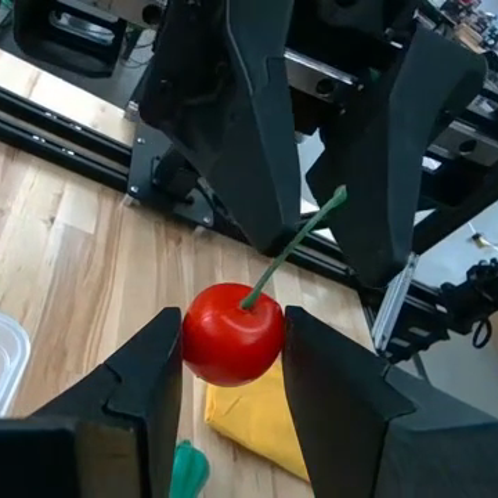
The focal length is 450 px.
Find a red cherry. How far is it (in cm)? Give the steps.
Location: (233, 336)
Opposite edges: (186, 313), (275, 357)
Span in pixels = √((275 - 186)² + (357 - 313)²) = 99 px
True span ≈ 2.2 cm
Distance from the camera = focal length × true span / span in pixels = 450 × 2.2 / 99 = 10.0 cm
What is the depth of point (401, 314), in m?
0.780
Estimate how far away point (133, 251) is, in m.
0.529
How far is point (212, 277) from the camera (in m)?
0.573
